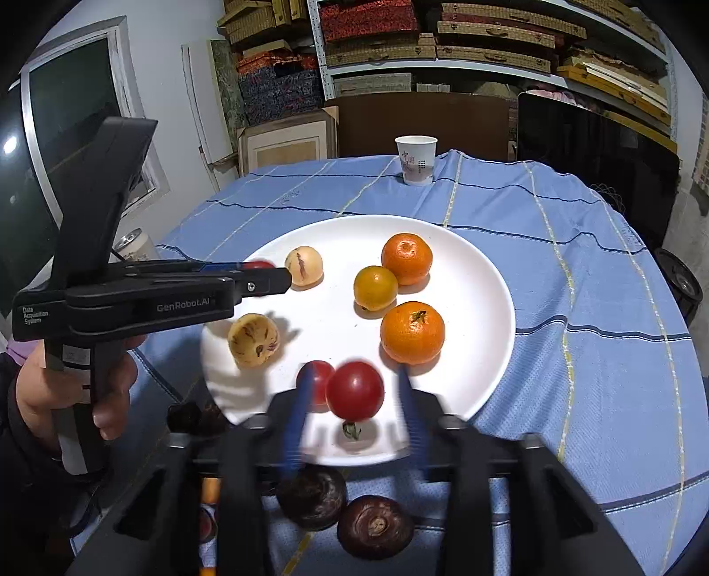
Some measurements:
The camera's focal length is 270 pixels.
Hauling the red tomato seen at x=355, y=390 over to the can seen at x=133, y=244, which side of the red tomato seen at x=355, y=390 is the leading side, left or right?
Left.
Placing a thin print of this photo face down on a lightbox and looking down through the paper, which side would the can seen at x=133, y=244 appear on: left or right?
Right.
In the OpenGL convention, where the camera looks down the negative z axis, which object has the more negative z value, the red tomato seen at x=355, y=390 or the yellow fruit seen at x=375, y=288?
The yellow fruit.
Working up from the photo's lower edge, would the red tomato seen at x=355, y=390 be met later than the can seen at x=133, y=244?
No.
